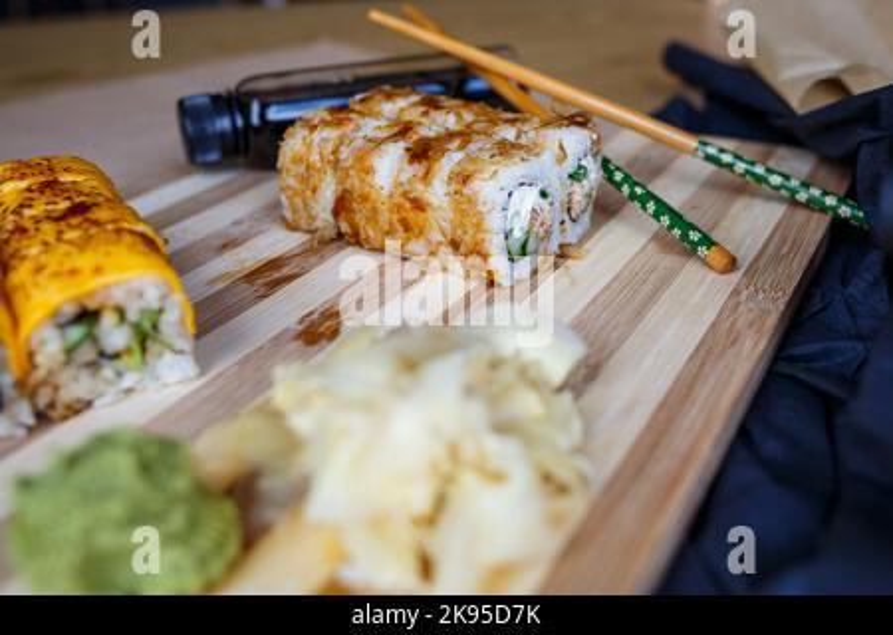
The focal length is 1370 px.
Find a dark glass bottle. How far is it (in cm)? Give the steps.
Pixel: (300, 94)
Edge pixels: (181, 133), (507, 50)
Span in the image = √((507 - 181)² + (133 - 50)²) = 336 px
True span ≈ 13.5 cm
Distance = focal length × true span / span in the image = 1370 × 13.5 / 336 = 55.0 cm
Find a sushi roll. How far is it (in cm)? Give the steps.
Pixel: (439, 179)
Edge pixels: (280, 163), (590, 195)
Span in the image = √((590 - 280)² + (195 - 163)²) = 312 px
True span ≈ 10.9 cm
Distance = focal length × true span / span in the image = 1370 × 10.9 / 312 = 47.9 cm
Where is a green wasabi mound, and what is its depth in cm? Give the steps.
Pixel: (122, 520)
Edge pixels: (10, 522), (239, 522)
Span in the image = 239 - 10 = 229 px
True span ≈ 5.8 cm
Distance = focal length × true span / span in the image = 1370 × 5.8 / 229 = 34.7 cm
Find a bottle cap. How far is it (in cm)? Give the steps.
Pixel: (209, 127)
Edge pixels: (199, 96), (219, 161)
Span in the image = √((219 - 199)² + (161 - 96)²) = 68 px
True span ≈ 2.7 cm
Distance = focal length × true span / span in the image = 1370 × 2.7 / 68 = 54.4 cm
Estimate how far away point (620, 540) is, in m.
0.369
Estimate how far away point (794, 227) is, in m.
0.513
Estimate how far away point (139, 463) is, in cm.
34.7
